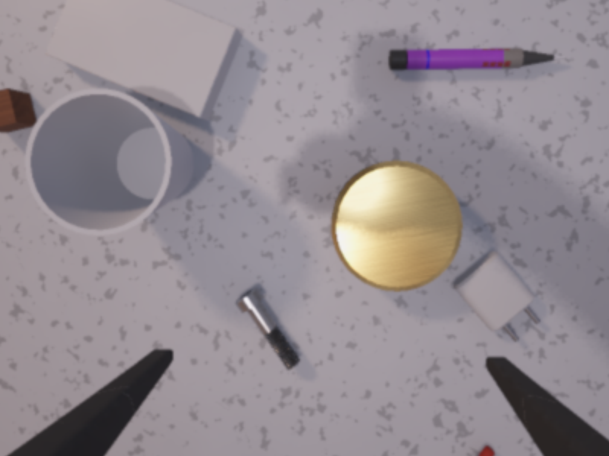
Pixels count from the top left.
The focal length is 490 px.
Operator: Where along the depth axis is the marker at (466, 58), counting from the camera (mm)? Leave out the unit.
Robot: 315
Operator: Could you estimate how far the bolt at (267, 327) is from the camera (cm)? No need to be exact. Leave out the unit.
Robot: 35
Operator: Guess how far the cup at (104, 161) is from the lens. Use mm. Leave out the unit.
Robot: 339
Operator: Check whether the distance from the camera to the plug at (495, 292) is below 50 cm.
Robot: Yes
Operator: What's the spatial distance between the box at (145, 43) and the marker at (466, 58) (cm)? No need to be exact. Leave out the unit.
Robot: 22
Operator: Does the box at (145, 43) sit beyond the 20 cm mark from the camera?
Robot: Yes
